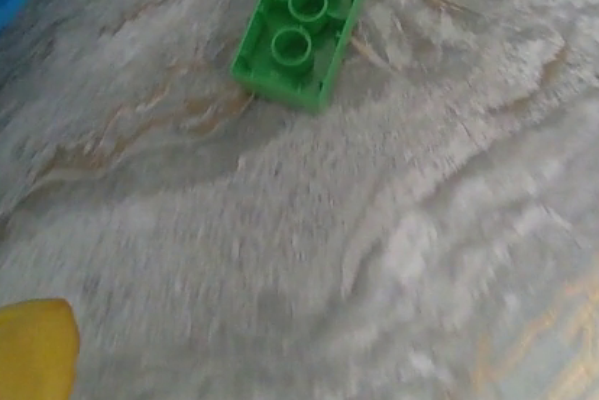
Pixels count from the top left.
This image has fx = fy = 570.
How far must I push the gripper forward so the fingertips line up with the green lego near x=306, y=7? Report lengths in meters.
0.126 meters
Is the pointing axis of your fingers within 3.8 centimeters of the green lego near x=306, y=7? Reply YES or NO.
YES
